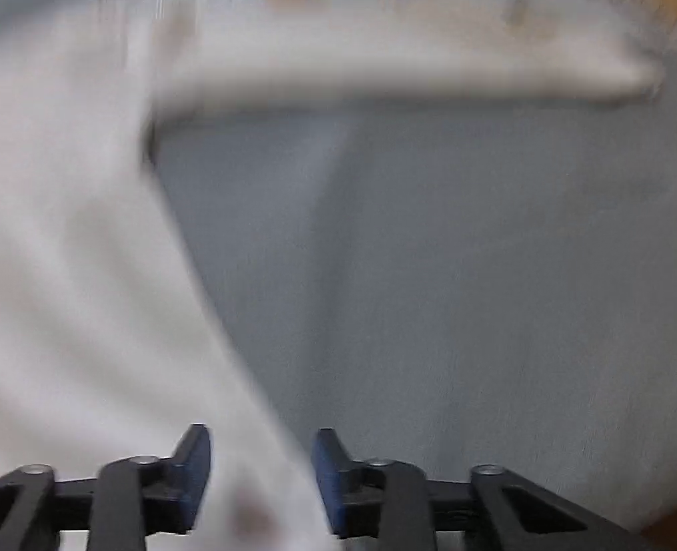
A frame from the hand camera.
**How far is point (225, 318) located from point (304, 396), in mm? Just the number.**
59

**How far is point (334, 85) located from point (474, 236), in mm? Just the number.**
177

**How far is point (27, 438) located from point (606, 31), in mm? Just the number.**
691

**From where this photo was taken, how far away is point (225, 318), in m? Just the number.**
0.247

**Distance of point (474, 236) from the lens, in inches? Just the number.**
11.3

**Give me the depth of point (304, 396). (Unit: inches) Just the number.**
8.8

